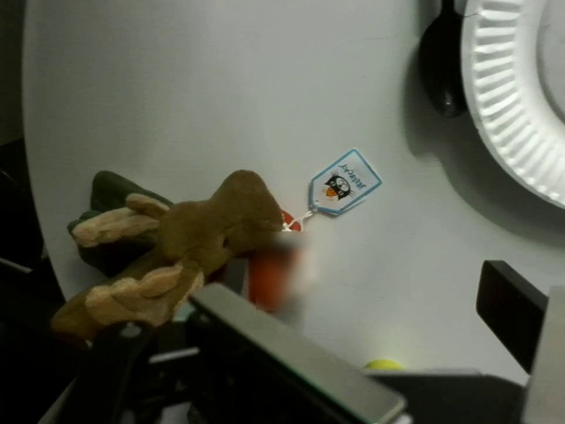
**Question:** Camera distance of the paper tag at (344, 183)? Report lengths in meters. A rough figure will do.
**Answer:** It's roughly 0.31 m from the lens.

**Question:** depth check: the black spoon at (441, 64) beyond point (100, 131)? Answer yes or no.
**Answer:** no

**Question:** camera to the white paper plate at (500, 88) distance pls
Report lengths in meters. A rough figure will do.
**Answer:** Approximately 0.25 m.

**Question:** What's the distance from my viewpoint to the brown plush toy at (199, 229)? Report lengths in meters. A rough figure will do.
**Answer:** Somewhere near 0.24 m.

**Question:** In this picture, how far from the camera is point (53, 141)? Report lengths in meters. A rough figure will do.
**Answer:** Maybe 0.36 m.

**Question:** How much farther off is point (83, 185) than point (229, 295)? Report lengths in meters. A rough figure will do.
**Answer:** by 0.25 m

